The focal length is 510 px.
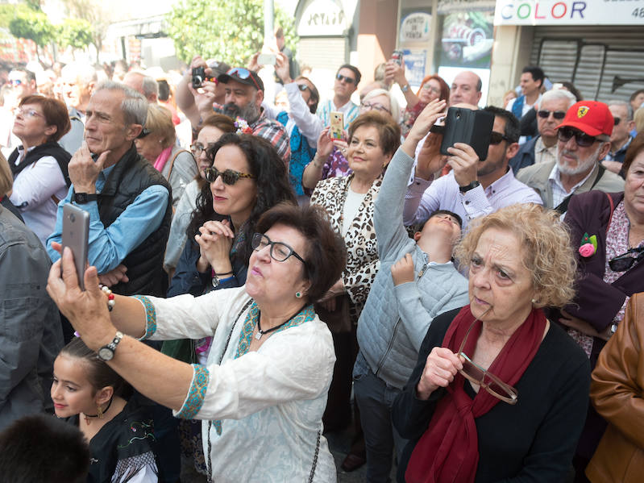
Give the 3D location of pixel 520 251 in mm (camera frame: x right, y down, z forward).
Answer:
(679, 33, 1735)

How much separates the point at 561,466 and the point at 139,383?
4.54 feet

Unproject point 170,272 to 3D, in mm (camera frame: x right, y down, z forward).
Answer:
(-1087, 220, 3641)

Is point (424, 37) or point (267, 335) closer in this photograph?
point (267, 335)

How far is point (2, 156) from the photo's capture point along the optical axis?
2.83 metres

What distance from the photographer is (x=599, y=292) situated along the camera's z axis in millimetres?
2243

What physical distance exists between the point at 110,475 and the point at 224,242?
3.59 feet

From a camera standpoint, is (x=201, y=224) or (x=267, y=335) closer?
(x=267, y=335)

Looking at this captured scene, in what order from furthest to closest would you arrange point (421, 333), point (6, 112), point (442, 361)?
point (6, 112) > point (421, 333) > point (442, 361)

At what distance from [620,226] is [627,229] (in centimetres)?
4

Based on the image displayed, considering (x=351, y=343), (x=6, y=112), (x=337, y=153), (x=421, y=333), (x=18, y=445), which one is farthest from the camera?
(x=6, y=112)

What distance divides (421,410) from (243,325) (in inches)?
29.0

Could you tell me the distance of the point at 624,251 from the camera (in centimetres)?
236

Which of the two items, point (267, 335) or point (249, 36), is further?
point (249, 36)

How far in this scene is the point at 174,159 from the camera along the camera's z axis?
13.9 ft

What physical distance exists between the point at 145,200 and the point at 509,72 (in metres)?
10.4

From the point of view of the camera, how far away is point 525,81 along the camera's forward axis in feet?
23.0

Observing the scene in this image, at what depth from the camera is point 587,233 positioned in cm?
248

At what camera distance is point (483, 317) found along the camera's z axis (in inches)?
68.7

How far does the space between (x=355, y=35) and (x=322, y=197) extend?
1435cm

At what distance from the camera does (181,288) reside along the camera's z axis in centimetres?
267

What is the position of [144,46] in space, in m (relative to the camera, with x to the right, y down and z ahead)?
(-8.56, -9.42, 24.52)

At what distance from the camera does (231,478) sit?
1826 mm
